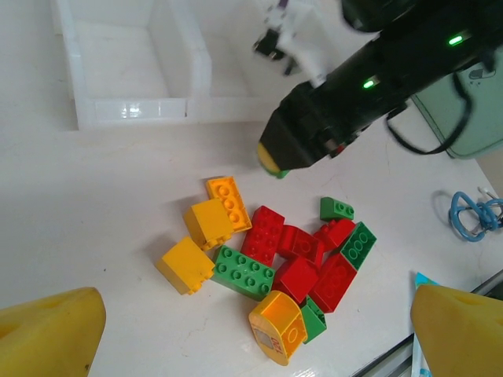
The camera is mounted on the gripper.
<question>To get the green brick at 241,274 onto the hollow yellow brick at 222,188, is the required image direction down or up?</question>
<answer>Up.</answer>
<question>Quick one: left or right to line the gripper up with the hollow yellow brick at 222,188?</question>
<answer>Left.</answer>
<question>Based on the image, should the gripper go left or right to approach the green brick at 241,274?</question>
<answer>Left.</answer>
